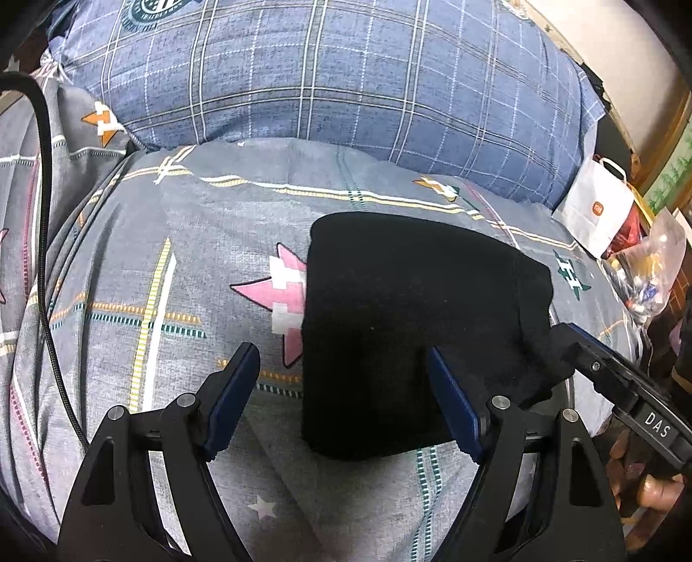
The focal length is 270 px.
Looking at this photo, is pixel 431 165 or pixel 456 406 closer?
pixel 456 406

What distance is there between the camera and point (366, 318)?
142 mm

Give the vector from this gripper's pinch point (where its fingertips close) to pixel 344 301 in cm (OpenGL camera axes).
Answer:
(0.1, 2.5, -1.6)

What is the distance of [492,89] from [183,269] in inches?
21.49

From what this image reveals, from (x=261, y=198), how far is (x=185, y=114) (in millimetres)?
216

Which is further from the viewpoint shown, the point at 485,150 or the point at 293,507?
the point at 485,150

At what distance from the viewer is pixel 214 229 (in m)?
0.201

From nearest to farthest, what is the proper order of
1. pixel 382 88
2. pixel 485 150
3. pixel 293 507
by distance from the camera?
pixel 293 507 → pixel 382 88 → pixel 485 150

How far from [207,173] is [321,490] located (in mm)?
310

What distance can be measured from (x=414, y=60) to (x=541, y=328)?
0.401 meters

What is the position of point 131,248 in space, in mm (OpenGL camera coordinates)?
(-183, 31, -176)

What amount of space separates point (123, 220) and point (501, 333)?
338 millimetres

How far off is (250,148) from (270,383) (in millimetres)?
297

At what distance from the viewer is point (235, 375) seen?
3.43 inches

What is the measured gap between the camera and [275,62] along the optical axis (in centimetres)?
25.9

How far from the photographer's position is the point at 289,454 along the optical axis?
12.5 centimetres

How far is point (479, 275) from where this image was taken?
171mm

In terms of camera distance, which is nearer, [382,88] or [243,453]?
[243,453]

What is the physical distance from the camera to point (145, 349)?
5.38 inches

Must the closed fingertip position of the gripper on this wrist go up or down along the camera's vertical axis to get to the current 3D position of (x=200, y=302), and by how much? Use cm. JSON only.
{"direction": "up", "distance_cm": 2.2}

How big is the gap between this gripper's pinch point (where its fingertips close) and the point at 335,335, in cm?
1.1

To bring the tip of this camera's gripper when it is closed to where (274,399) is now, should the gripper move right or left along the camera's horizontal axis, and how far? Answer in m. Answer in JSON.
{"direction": "left", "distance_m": 0.040}

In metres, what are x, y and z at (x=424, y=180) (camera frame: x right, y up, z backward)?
(0.125, 0.157, -0.374)

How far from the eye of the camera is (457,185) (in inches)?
16.16

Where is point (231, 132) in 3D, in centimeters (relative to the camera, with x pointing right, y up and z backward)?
(-16.1, 21.7, -31.6)

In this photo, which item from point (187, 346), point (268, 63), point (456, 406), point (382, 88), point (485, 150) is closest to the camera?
point (456, 406)

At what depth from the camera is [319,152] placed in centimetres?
33.1
